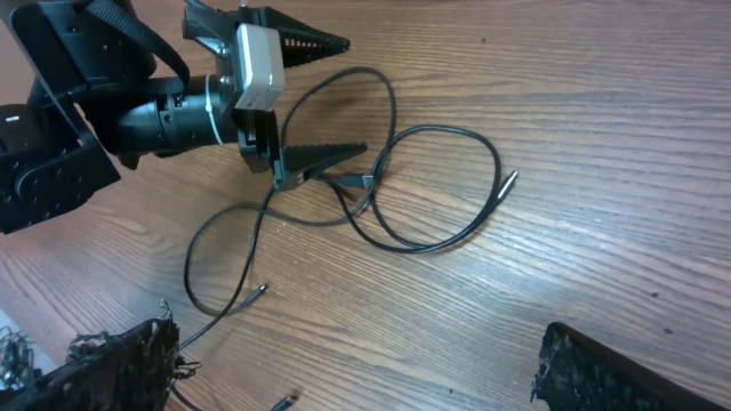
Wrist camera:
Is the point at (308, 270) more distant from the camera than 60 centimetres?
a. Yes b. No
b
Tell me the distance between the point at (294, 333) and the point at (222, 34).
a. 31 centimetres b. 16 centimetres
a
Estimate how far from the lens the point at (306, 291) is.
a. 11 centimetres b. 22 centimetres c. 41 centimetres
c
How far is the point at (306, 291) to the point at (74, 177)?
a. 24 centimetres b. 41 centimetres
a
